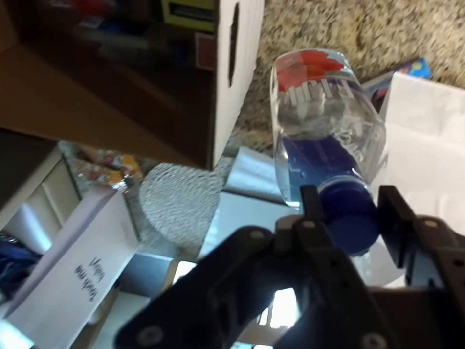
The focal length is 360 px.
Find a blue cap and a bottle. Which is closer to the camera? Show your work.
Blue cap: at (350, 211), depth ≈ 16.2 cm
Bottle: at (328, 126), depth ≈ 22.0 cm
Depths: 16.2 < 22.0
Closer to the camera: blue cap
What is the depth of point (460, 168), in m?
0.47
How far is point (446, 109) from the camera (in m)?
0.53
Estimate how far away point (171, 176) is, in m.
0.89
